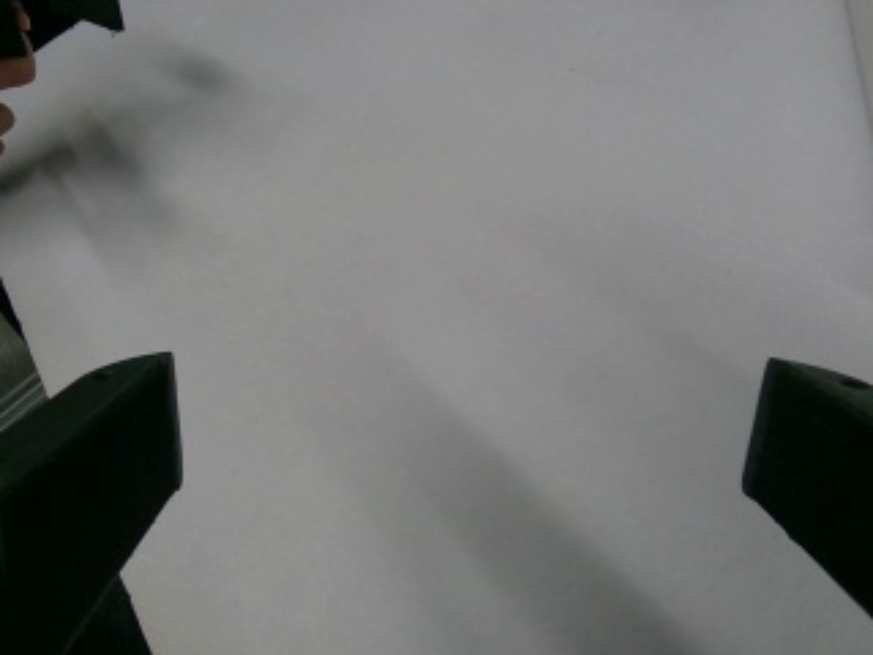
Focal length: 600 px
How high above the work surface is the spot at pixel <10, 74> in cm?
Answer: Its height is 5.9 centimeters.
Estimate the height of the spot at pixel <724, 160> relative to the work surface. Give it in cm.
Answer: Its height is 0.0 centimeters.
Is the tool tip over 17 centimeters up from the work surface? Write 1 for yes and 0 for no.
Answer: 0
